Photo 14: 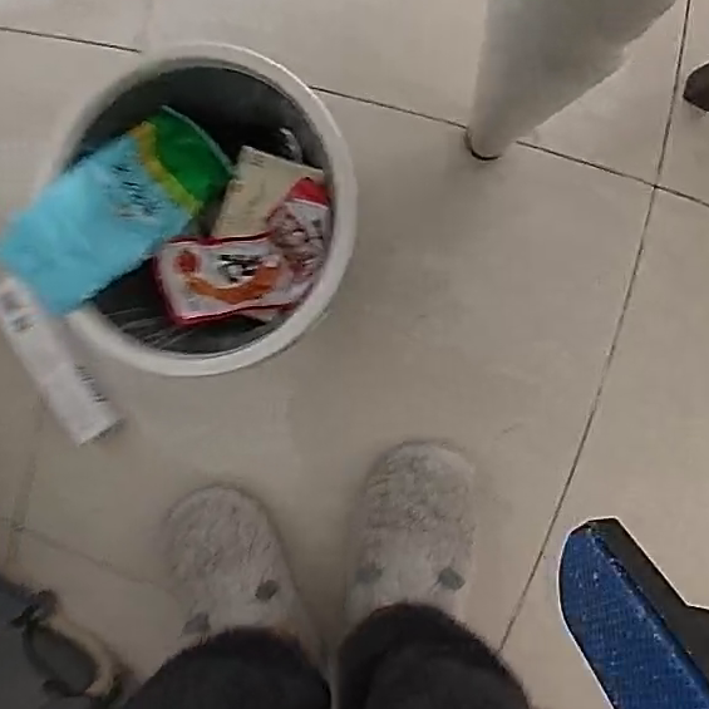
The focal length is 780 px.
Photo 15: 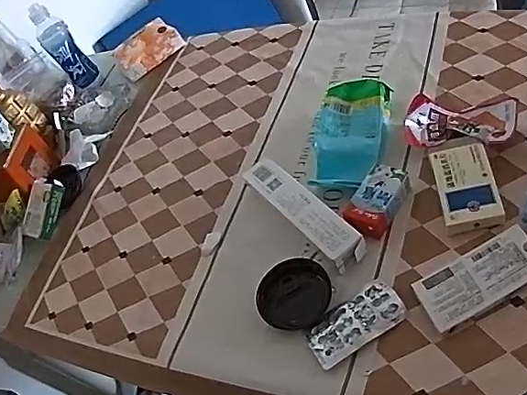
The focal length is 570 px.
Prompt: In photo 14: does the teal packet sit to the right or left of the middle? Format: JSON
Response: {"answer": "left"}

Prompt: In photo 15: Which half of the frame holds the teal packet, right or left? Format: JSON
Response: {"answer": "right"}

